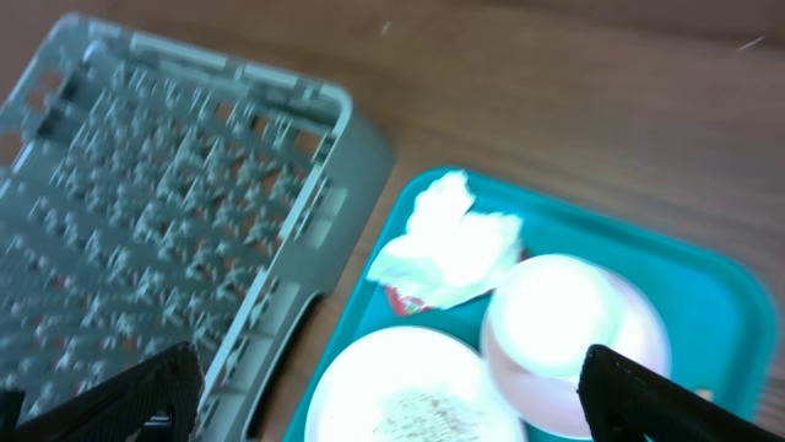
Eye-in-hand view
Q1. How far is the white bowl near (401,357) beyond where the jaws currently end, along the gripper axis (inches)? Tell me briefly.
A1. Something like 7.8 inches.

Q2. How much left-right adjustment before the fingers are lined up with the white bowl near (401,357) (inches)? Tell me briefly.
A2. Just about 0.4 inches right.

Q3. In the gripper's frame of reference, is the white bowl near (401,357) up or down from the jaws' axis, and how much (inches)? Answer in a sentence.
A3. It's 7.4 inches down in the gripper's frame.

